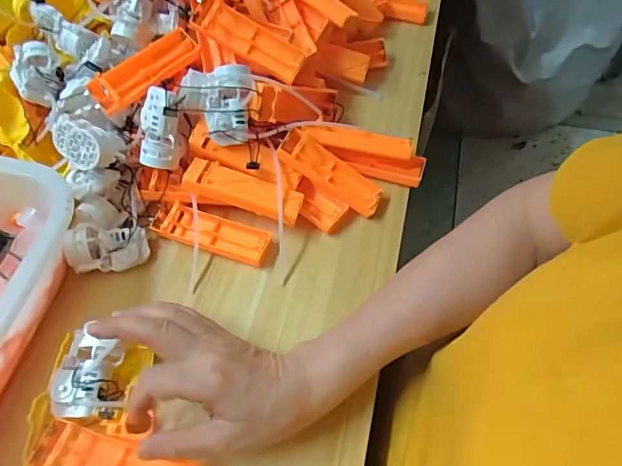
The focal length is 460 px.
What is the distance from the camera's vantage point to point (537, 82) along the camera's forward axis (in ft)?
3.985

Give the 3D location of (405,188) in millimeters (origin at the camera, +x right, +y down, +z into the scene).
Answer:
(96, -46, 469)

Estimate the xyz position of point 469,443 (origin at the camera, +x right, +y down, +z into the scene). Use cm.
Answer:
(9.0, 12.0, 26.1)

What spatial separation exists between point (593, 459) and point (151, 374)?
9.89 inches

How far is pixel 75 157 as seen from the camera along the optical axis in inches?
15.50

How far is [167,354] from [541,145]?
1420mm

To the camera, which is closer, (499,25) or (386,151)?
(386,151)

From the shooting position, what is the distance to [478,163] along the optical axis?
1.364 meters

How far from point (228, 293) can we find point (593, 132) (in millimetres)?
1500

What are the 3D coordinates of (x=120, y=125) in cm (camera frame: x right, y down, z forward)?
(-19.1, -10.7, 45.9)

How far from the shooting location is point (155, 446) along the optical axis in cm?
30.2

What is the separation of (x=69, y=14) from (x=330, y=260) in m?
0.475

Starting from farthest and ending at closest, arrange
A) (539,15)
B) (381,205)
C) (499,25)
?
(499,25) → (539,15) → (381,205)

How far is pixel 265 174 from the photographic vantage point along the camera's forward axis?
1.420 ft

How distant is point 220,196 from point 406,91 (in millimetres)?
277

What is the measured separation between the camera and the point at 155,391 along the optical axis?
29.9cm

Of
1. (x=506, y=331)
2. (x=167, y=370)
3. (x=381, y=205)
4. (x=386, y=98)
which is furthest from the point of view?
(x=386, y=98)

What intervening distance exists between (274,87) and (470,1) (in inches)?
36.57

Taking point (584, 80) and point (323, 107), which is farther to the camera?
point (584, 80)

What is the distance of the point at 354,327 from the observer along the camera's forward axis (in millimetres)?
338

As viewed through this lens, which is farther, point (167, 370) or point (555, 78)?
point (555, 78)

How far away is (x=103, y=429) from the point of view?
0.328 meters

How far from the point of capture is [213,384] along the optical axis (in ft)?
0.972
